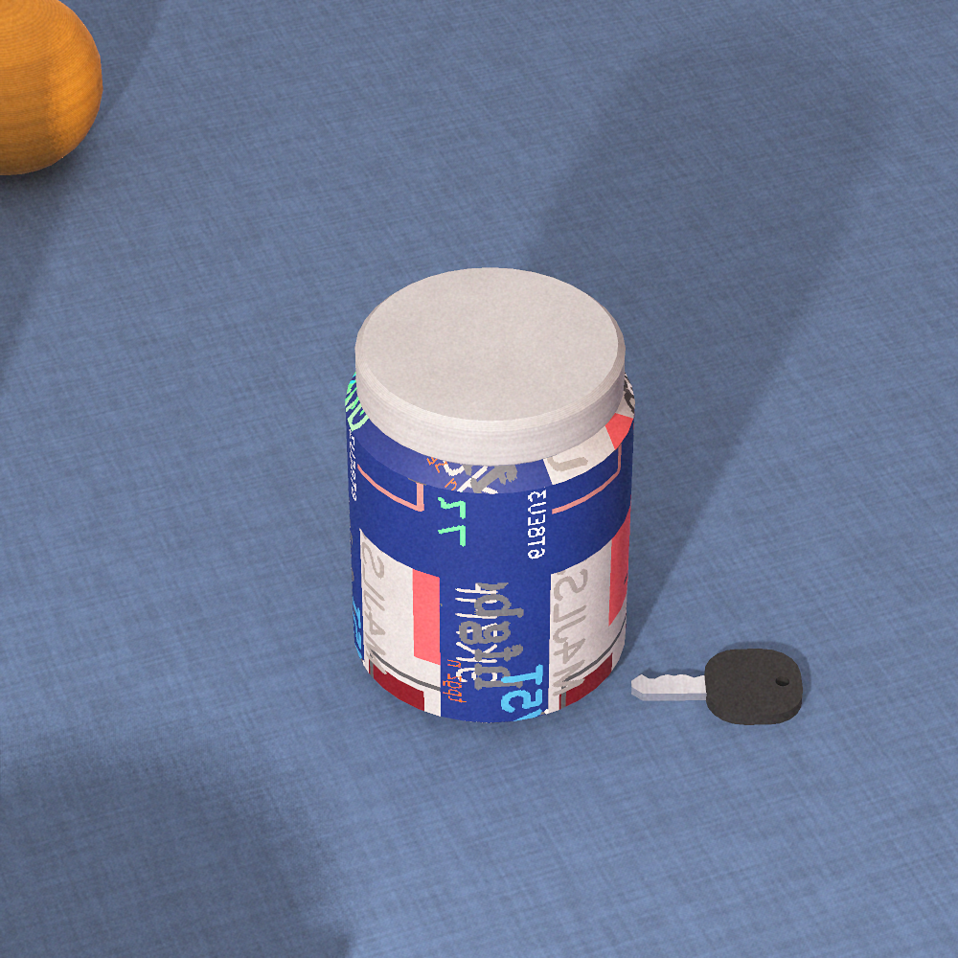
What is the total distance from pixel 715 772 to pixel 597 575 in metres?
0.06

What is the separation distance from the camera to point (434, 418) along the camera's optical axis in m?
0.77

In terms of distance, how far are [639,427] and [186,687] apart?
0.584 ft

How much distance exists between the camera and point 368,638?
32.98 inches

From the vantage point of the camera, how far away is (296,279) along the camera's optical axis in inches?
39.53

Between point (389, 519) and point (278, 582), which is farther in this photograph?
point (278, 582)

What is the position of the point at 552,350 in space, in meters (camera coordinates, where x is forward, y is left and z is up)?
(0.794, -0.019, 0.034)

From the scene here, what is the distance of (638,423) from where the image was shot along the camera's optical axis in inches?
37.16

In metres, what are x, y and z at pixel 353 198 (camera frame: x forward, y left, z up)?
(1.041, 0.043, 0.097)

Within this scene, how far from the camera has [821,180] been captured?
1050 millimetres

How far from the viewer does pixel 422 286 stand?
2.676 feet

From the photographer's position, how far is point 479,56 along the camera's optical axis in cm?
111.4

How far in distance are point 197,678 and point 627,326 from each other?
0.21m

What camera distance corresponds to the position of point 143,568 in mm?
891

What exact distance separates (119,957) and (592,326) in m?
0.21

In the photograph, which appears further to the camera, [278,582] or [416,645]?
[278,582]
